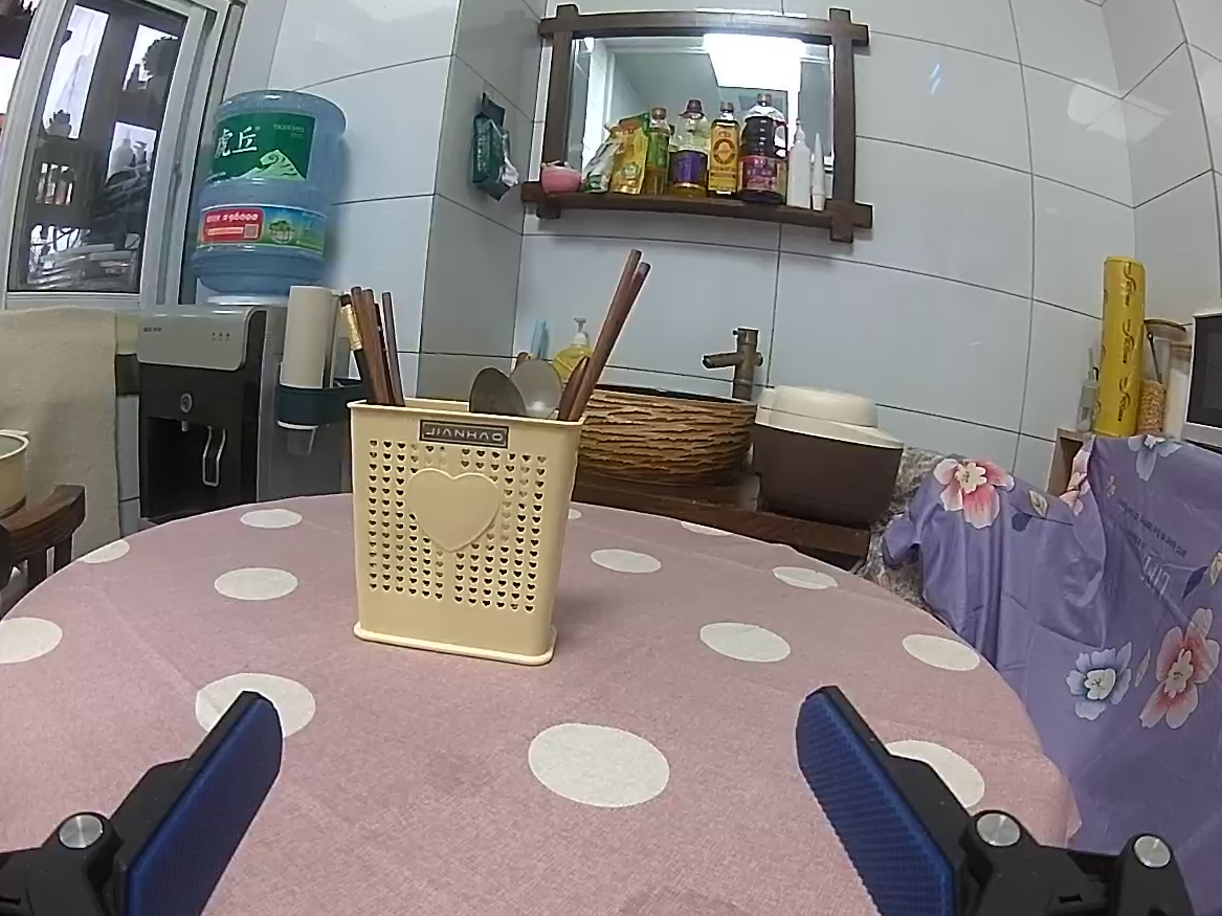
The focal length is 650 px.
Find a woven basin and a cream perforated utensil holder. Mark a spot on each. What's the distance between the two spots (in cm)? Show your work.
Woven basin: pixel (641, 436), depth ≈ 98.3 cm
Cream perforated utensil holder: pixel (461, 501), depth ≈ 37.9 cm
Offset across the image ≈ 23.3 cm
Depth offset = 98.3 − 37.9 = 60.4 cm
Total distance = √(offset across the image² + depth offset²) = √(23.3² + 60.4²) = 64.7 cm
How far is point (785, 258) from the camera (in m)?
1.220
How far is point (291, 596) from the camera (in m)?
0.466
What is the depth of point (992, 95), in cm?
93.7
